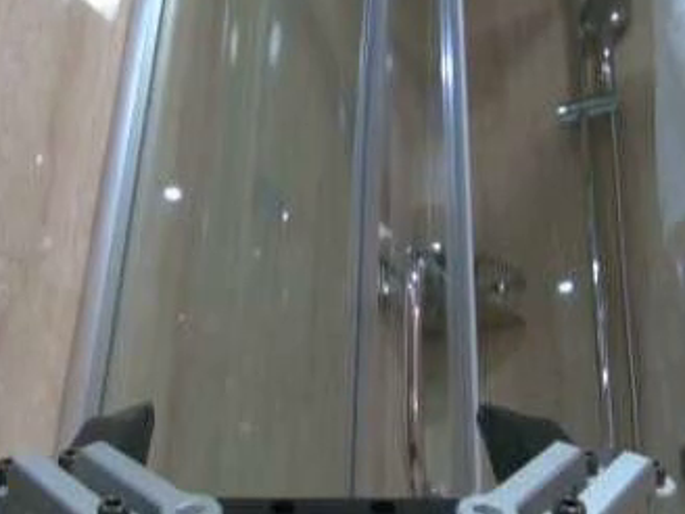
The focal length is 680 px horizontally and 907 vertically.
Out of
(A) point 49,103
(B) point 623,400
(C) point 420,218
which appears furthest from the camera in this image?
(B) point 623,400

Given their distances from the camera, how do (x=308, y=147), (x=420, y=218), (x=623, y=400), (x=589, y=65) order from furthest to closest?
(x=589, y=65)
(x=623, y=400)
(x=308, y=147)
(x=420, y=218)

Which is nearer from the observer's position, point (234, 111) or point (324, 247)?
point (324, 247)

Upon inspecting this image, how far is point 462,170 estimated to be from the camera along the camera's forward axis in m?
0.607

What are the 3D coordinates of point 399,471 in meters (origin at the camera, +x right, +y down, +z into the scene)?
(0.042, 0.123, 0.538)

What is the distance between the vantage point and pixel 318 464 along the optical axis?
588 mm

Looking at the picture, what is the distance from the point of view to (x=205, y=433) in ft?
2.239

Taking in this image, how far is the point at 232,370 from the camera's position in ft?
2.203

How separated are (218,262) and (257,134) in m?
0.125

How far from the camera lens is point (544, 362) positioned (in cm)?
138.5

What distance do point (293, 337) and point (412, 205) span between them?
0.473 feet

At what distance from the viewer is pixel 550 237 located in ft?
4.738

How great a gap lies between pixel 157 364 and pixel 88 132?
27.0 cm

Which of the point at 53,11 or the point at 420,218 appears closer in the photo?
the point at 420,218

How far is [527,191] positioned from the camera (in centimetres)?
149.7

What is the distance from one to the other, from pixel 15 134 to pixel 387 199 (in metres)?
0.455

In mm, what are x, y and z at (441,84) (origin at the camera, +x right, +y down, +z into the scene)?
(91, -123, 639)

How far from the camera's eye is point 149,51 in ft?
3.004

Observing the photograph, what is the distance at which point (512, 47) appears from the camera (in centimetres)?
160.7

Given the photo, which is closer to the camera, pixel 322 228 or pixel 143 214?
pixel 322 228

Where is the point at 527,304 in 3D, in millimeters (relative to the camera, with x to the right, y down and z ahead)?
(375, 69, 1437)

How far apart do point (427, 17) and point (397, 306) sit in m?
0.230

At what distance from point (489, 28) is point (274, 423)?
1.243 m
